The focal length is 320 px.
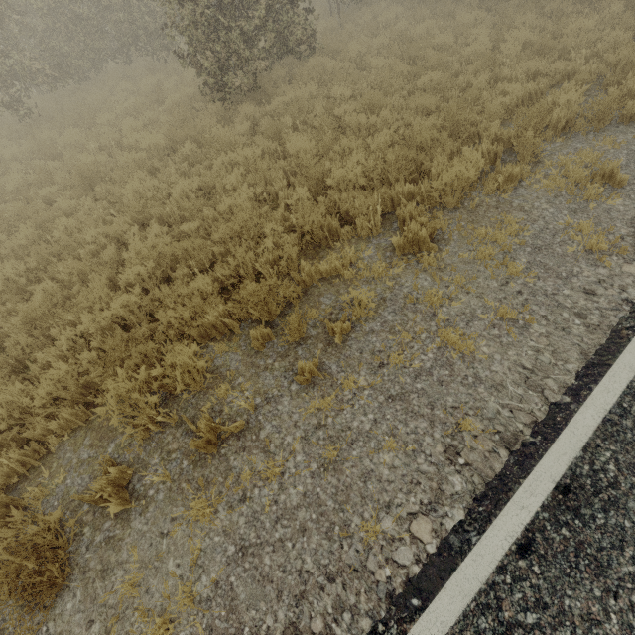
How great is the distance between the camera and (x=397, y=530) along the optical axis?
2.72m

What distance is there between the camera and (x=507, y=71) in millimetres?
7719

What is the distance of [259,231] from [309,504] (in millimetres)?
4294

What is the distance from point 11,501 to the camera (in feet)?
10.9

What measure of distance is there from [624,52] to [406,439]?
8705mm

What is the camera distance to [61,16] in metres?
11.6

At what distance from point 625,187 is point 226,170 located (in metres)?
7.30

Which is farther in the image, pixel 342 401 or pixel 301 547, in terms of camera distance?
pixel 342 401

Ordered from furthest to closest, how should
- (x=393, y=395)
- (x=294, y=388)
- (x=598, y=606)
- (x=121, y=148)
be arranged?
1. (x=121, y=148)
2. (x=294, y=388)
3. (x=393, y=395)
4. (x=598, y=606)

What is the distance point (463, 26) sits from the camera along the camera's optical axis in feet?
32.4

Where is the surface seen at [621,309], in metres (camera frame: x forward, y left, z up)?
(3.56, -3.41, 0.09)

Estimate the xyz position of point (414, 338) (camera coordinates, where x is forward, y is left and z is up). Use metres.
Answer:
(3.84, -1.17, -0.26)

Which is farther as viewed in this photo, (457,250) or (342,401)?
(457,250)

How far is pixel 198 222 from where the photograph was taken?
6043 millimetres

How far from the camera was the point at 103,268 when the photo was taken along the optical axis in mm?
5641

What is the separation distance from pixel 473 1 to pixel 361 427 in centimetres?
1546

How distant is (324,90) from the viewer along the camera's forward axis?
9039 millimetres

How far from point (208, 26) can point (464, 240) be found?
28.4ft

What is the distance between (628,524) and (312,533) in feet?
7.99

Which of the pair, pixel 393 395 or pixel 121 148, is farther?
pixel 121 148

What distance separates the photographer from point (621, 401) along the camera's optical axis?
2.88 meters

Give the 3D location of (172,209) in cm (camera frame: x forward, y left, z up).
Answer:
(655, 300, 222)

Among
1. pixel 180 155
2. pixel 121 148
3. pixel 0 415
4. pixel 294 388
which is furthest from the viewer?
pixel 121 148
